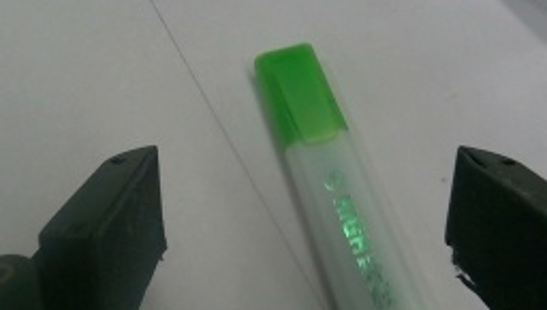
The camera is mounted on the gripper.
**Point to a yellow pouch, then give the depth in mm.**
I can't answer that: there isn't a yellow pouch in the photo.

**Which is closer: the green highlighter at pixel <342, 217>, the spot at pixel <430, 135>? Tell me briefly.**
Should be the green highlighter at pixel <342, 217>.

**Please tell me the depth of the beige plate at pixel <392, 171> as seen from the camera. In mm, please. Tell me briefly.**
This image doesn't seem to have a beige plate in it.

